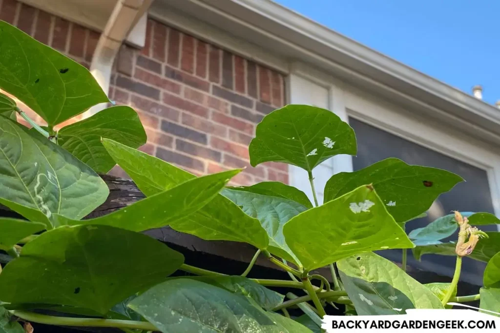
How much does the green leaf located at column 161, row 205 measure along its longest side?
Roughly 4.2 inches.
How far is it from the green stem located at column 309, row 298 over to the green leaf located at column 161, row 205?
Roughly 5.6 inches.
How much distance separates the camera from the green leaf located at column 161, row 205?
Roughly 15.0 inches.
